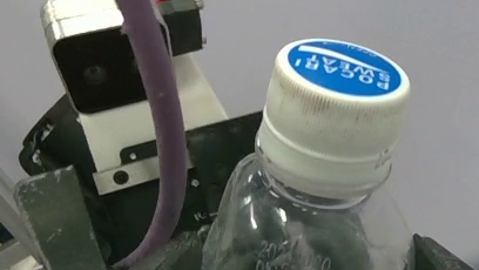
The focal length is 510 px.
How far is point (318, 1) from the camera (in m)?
0.541
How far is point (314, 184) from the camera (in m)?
0.119
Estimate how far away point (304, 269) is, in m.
0.127
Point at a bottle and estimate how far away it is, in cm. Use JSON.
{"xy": [307, 258], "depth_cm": 12.7}
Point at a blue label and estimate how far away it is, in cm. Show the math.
Pixel: (338, 65)
Edges: (289, 54), (401, 82)
Apparent size = sqrt((401 - 289)^2 + (82 - 54)^2) = 115 px
Real size ≈ 2.6 cm
Depth = focal length * real size / apparent size = 510 * 2.6 / 115 = 11.5 cm
